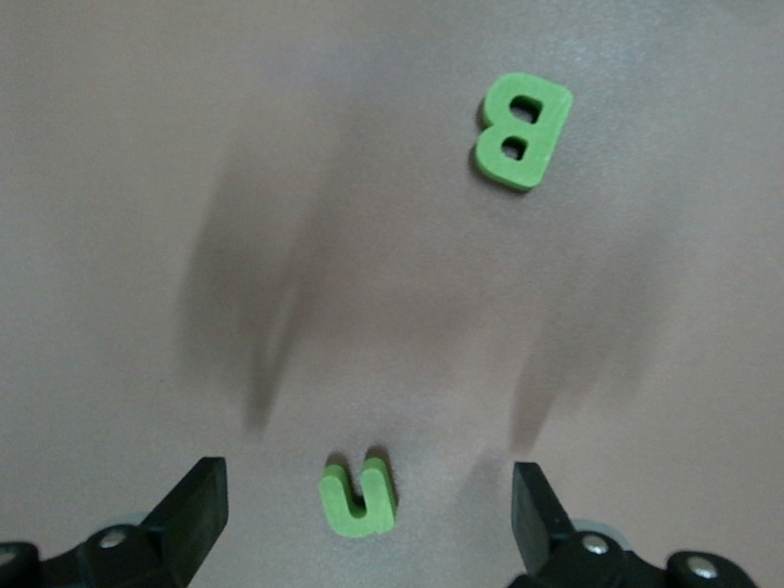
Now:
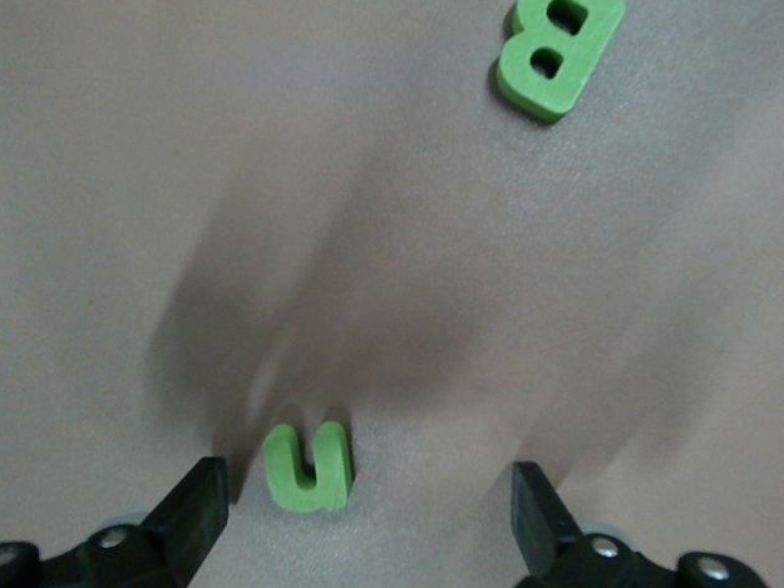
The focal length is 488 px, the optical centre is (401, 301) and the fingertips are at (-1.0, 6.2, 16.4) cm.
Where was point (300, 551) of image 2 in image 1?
[358, 570]
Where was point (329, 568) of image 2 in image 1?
[385, 583]
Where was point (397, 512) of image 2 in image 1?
[437, 528]
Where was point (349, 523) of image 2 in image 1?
[397, 542]
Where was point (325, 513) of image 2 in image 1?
[376, 536]
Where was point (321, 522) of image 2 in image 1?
[374, 543]
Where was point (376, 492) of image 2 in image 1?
[418, 513]
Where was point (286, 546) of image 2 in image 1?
[346, 567]
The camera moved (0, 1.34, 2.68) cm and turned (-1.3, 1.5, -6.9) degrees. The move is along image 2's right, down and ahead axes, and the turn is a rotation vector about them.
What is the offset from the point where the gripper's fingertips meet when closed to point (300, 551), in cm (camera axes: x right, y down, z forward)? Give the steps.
Match in image 1: (358, 570)
Lens distortion: small
Corrected for the turn = (358, 570) rotated by (1.3, -1.5, 6.9) degrees = (315, 549)
Shift in x = 315 - 300 = 15 px
Pixels from centre = 315 - 401 = -86 px
Depth = (focal length * move right - pixels from centre * move ahead) / shift = (488 * 0 - (-86) * 2.68) / 15 = (0 - (-230.48)) / 15 = 230.48 / 15 = 15.4 cm
Right of the camera = (x - centre x) * depth / focal length = (300 - 401) * 15.4 / 488 = -3.2 cm
Down from the camera = (y - centre y) * depth / focal length = (551 - 301) * 15.4 / 488 = 7.9 cm
Offset = (right, down, depth) - fingertips = (-3.2, 7.9, 15.4) - (-1.0, 6.2, 16.4) = (-2.2, 1.7, -1.0) cm
Between the fingers? maybe
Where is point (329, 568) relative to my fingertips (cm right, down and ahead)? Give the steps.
Match in image 1: (385, 583)
Lens distortion: small
Corrected for the turn = (385, 583) rotated by (1.3, -1.5, 6.9) degrees = (340, 564)
Shift in x = 340 - 329 = 11 px
Pixels from centre = 340 - 401 = -61 px
Depth = (focal length * move right - pixels from centre * move ahead) / shift = (488 * 0 - (-61) * 2.68) / 11 = (0 - (-163.48)) / 11 = 163.48 / 11 = 14.9 cm
Right of the camera = (x - centre x) * depth / focal length = (329 - 401) * 14.9 / 488 = -2.2 cm
Down from the camera = (y - centre y) * depth / focal length = (568 - 301) * 14.9 / 488 = 8.2 cm
Offset = (right, down, depth) - fingertips = (-2.2, 8.2, 14.9) - (-1.0, 6.2, 16.4) = (-1.2, 2.0, -1.5) cm
Between the fingers? no
